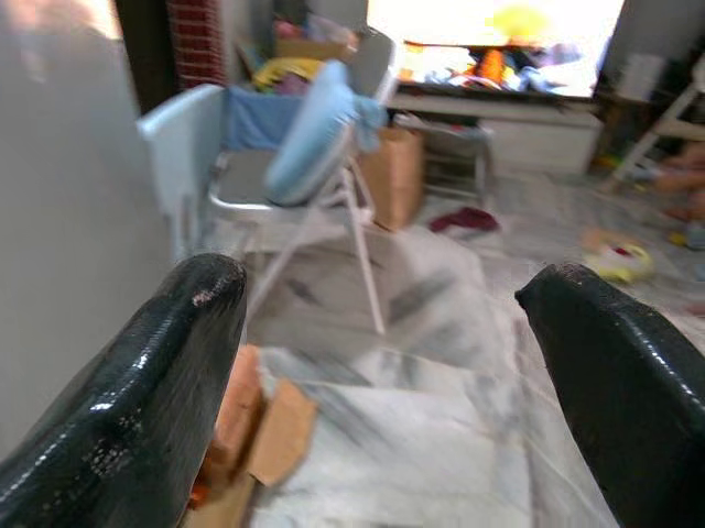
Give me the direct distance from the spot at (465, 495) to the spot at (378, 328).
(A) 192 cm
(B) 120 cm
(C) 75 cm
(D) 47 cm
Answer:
D
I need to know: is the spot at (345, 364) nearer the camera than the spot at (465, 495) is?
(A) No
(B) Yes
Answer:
A
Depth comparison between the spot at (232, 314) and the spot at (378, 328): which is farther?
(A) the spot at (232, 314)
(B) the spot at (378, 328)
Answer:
B
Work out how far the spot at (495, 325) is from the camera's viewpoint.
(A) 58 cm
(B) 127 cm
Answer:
B
